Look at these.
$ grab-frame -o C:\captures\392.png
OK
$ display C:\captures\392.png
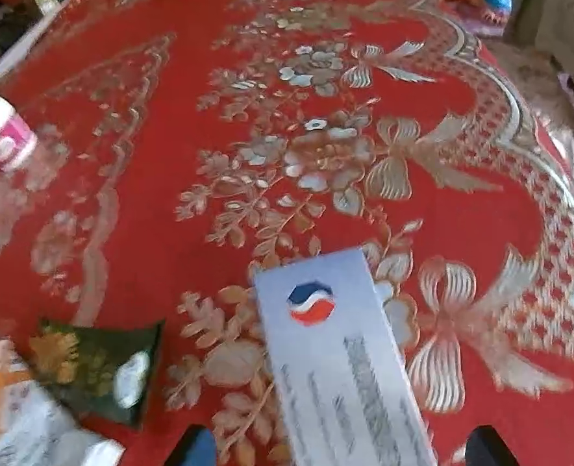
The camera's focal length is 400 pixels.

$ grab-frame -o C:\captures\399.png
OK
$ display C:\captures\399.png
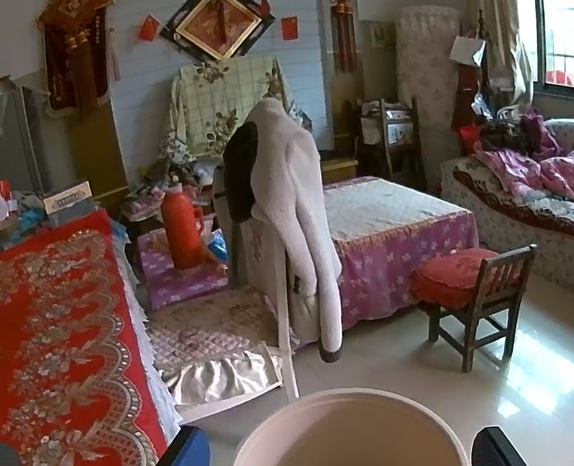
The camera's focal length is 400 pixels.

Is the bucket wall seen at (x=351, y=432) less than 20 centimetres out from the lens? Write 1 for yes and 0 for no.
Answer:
0
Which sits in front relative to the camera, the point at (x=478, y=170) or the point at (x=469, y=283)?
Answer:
point at (x=469, y=283)
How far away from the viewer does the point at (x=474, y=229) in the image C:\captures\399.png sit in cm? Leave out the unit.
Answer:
182.9
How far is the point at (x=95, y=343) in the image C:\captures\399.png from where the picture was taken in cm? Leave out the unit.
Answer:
58.0
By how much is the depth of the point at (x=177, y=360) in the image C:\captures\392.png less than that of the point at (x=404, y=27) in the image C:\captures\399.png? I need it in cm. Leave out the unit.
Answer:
294.1
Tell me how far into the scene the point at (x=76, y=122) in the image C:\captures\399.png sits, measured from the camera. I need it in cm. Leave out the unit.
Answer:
254.4
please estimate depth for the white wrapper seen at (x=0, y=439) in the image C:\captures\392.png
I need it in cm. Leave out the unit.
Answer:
14.6
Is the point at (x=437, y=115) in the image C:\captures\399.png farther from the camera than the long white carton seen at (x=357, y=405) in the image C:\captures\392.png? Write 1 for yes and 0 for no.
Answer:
1
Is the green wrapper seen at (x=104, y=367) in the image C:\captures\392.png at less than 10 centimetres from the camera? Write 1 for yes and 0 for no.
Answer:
0
